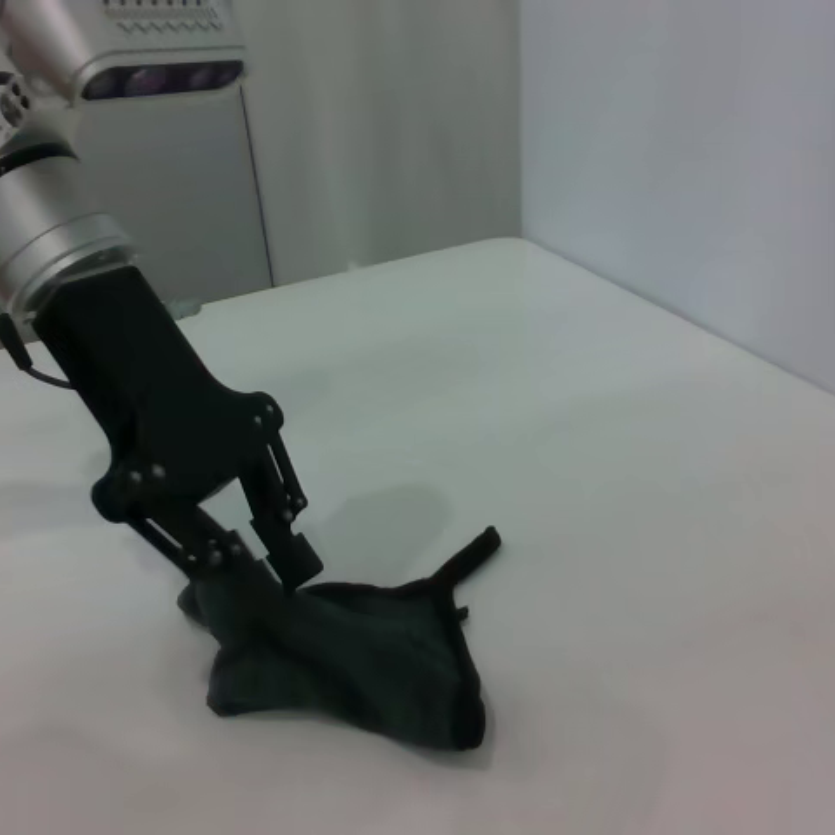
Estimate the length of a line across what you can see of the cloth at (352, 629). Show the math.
Real size ≈ 12.3 cm
Edge pixels: (190, 616), (462, 639)
Size in the image = √((462 - 190)² + (639 - 616)²) = 273 px
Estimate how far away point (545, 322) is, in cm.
72.3
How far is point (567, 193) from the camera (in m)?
0.799
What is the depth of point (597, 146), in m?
0.749
